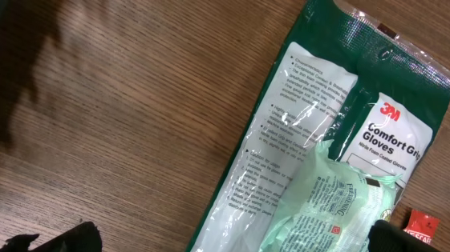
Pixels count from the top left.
Which piece, right or left, would the mint-green wipes packet at pixel (336,199) land in if the picture were sliced top to bottom at a point between the red packet at pixel (423,223) and the mint-green wipes packet at pixel (336,199)?
=> Left.
Quick one, camera's view: which side of the mint-green wipes packet at pixel (336,199) is farther from the gripper, left or right?
=> Right.
